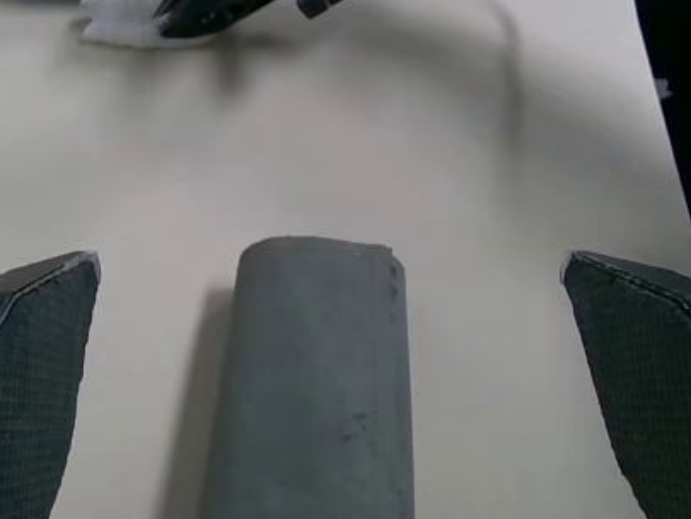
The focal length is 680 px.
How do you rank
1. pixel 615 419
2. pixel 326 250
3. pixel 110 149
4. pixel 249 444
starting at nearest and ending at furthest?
pixel 615 419, pixel 249 444, pixel 326 250, pixel 110 149

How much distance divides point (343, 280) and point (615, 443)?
138 mm

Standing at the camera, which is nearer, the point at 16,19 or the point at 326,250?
the point at 326,250

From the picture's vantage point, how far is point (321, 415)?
19.5cm

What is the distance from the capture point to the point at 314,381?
201 mm

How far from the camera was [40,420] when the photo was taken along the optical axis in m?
0.077

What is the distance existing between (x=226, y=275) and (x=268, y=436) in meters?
0.082

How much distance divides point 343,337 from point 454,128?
0.151m

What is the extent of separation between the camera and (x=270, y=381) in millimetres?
200

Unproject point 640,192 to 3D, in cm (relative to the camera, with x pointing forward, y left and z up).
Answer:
(31.1, -13.0, 3.0)

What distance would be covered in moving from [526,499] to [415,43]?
0.802ft

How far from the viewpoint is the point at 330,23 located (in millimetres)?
374

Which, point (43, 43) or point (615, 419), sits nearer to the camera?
point (615, 419)

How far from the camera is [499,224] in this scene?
0.947 feet

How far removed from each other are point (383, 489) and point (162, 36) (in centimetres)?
26.3

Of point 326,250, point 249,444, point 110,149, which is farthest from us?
point 110,149

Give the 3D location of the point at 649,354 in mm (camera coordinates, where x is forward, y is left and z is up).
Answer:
(84, -36, -11)

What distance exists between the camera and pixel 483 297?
263 millimetres

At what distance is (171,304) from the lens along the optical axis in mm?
243

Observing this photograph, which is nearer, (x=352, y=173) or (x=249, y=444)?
(x=249, y=444)

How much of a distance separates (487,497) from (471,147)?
163mm

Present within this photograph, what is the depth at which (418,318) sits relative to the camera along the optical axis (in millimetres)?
254

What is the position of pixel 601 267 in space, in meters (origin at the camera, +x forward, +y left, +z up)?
(0.094, -0.034, -0.001)
